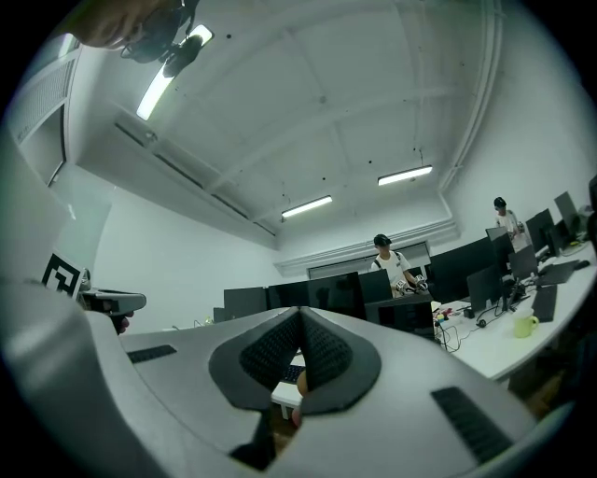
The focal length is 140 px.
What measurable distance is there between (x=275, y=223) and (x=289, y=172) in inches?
85.75

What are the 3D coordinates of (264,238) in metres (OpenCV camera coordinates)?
(-1.149, 0.026, 4.474)

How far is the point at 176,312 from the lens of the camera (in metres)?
1.57

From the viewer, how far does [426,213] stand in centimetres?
292.1

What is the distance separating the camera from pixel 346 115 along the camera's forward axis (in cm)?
168.9

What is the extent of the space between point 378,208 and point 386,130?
207.0 cm

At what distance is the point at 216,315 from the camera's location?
1.40 meters

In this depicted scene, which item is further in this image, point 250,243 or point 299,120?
point 250,243

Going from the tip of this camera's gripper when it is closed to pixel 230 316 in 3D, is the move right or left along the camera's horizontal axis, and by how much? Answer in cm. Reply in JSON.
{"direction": "left", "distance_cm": 65.1}

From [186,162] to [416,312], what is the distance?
12.816 feet

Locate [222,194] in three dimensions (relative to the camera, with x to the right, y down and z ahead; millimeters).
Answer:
(-1975, -1099, 3248)

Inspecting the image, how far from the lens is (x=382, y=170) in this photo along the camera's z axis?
8.593ft

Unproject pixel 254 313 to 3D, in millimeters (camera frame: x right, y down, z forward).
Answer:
(-364, 602, 1015)

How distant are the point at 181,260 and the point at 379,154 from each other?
428.6cm

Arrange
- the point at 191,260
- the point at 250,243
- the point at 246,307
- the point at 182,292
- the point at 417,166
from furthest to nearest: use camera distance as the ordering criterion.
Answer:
the point at 250,243 → the point at 417,166 → the point at 191,260 → the point at 182,292 → the point at 246,307

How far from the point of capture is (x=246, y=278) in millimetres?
3189

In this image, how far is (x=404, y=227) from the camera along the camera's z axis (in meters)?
3.17

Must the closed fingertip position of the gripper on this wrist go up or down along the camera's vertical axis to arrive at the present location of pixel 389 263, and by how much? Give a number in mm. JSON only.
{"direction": "down", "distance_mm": 275}

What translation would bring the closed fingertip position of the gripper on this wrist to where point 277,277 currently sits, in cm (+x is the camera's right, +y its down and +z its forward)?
(-71.0, 122.7, 427.0)

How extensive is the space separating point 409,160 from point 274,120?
2967 mm

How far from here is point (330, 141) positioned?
2.27 metres

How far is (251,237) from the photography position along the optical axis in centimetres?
389.9

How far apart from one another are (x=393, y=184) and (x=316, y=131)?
240.0cm

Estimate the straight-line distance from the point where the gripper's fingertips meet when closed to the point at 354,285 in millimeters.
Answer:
709

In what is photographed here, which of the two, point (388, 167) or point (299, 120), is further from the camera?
point (388, 167)

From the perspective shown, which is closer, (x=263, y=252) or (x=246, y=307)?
(x=246, y=307)

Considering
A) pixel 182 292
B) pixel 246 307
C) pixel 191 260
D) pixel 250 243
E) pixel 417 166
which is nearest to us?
pixel 246 307
